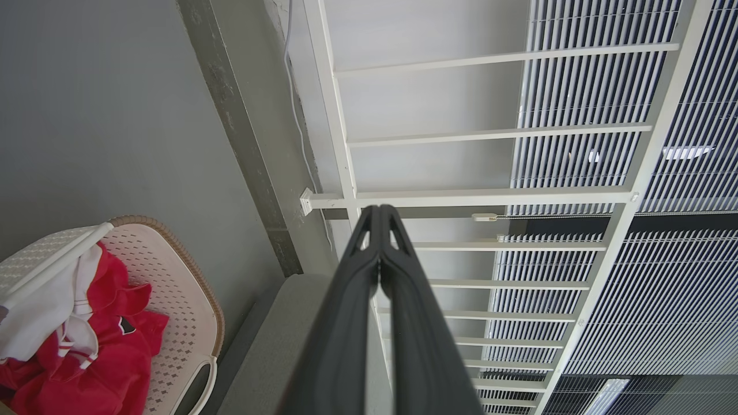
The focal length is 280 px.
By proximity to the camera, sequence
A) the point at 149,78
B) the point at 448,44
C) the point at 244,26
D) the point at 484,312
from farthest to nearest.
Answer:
the point at 484,312
the point at 448,44
the point at 244,26
the point at 149,78

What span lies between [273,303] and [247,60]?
57.4 cm

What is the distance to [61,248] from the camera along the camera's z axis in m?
0.253

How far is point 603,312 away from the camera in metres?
1.093

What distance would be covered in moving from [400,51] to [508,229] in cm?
72.7

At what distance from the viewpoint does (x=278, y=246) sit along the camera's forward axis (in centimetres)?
86.9

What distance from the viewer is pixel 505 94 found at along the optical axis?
0.890 meters

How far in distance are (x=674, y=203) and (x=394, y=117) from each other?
36.51 inches

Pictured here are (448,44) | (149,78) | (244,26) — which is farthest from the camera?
(448,44)

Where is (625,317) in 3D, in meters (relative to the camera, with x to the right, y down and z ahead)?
(1.037, 0.477, 1.089)

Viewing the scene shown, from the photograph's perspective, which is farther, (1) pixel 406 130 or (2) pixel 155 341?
(1) pixel 406 130

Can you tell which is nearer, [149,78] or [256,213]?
[149,78]

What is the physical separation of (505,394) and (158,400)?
152.5 cm

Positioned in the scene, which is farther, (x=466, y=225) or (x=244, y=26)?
(x=466, y=225)

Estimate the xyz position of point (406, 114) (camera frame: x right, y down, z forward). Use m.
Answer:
(0.135, -0.287, 0.972)

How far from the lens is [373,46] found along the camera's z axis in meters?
0.868

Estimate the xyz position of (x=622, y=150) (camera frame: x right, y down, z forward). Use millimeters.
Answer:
(700, -133, 752)

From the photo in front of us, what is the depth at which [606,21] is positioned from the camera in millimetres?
618

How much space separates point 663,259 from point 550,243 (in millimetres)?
425

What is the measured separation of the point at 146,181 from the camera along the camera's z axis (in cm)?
47.5

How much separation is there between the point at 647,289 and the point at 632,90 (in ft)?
2.630

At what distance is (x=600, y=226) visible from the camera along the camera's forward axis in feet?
2.983

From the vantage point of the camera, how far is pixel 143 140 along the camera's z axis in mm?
472
